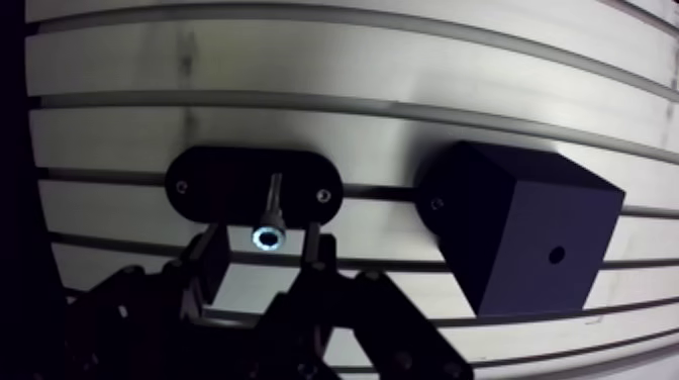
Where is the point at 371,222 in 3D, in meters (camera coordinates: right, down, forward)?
(0.022, 0.014, 0.238)

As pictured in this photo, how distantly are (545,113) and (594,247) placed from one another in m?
0.09

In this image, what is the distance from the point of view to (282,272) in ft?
0.81

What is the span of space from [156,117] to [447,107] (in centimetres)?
16.9

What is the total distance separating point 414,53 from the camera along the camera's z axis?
0.20 m

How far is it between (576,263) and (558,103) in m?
0.10

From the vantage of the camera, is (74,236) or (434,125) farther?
(74,236)

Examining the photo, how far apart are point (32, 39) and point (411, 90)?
0.24 metres

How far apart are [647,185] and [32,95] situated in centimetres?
45.7

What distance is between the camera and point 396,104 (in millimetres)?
217

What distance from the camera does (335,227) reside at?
0.24 meters

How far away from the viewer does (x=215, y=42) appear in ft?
0.63

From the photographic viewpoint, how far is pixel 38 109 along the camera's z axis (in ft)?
0.65

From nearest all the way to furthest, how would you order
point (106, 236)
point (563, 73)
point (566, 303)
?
point (566, 303), point (563, 73), point (106, 236)

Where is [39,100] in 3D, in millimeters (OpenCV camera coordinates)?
(-201, -68, 200)

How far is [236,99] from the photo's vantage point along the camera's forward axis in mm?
210

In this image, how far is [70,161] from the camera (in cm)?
21.1

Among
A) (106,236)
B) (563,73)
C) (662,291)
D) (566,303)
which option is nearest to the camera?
(566,303)

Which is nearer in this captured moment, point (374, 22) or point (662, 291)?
point (374, 22)

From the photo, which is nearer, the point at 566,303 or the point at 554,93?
the point at 566,303

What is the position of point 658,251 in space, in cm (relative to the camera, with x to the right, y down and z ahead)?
(29.8, 4.7, 26.3)

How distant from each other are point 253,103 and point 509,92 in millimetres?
151

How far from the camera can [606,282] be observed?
27.1 centimetres
